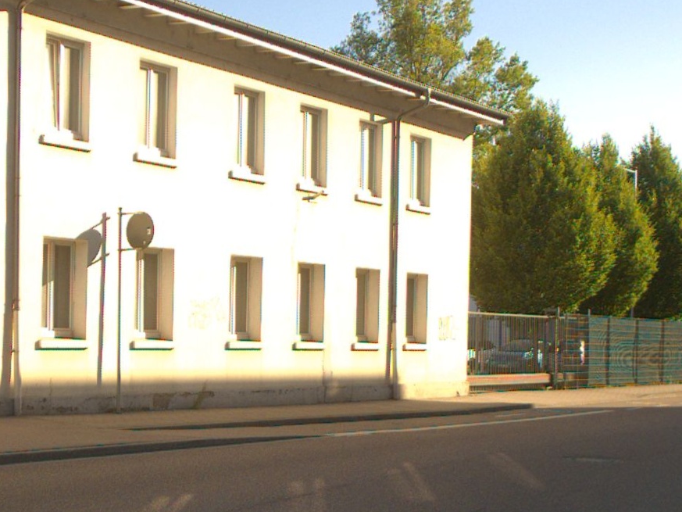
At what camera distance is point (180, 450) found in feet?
50.9

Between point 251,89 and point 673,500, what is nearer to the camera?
point 673,500

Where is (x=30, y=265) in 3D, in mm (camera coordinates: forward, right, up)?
(18972, -4752, -125)

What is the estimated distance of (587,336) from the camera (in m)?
38.5

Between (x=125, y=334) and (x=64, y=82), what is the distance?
13.3ft

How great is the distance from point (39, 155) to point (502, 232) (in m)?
20.3

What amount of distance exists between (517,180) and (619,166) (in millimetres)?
6150

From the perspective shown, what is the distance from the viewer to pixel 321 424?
69.8 feet

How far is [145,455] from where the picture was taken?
14.9m

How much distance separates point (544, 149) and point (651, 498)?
2560 cm

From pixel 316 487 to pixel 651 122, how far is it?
1470 inches

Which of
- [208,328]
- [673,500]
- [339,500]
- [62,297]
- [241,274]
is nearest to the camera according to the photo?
[339,500]

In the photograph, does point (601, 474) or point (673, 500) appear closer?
point (673, 500)

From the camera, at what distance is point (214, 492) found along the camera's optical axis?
39.6 feet

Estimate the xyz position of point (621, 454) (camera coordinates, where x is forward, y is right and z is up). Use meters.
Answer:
(17.55, 3.78, -2.57)

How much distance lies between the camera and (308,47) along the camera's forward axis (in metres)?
24.1

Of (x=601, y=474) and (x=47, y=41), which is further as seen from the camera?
(x=47, y=41)

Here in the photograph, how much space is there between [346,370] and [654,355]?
19.5m

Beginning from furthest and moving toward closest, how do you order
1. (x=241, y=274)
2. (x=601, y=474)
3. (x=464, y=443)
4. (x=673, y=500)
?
(x=241, y=274) → (x=464, y=443) → (x=601, y=474) → (x=673, y=500)

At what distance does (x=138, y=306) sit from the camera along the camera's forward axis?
21.1 metres

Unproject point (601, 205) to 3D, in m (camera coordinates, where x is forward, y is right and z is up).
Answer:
(41.76, 8.27, 1.51)

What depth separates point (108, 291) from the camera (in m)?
20.4

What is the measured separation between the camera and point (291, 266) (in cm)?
2491
